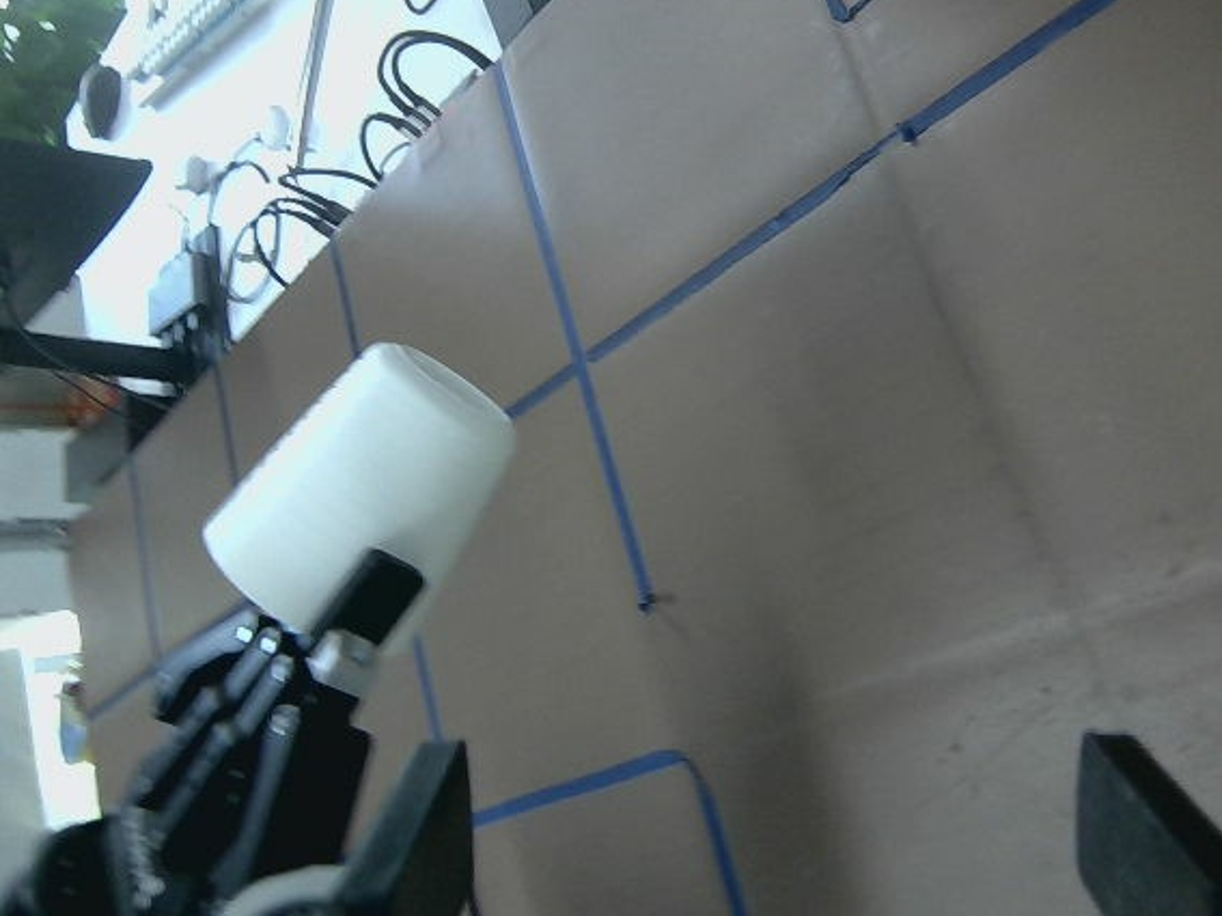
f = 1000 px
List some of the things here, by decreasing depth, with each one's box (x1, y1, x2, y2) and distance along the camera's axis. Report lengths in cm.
1. black computer mouse: [78, 65, 123, 138], 140.5 cm
2. black monitor: [0, 138, 151, 325], 95.5 cm

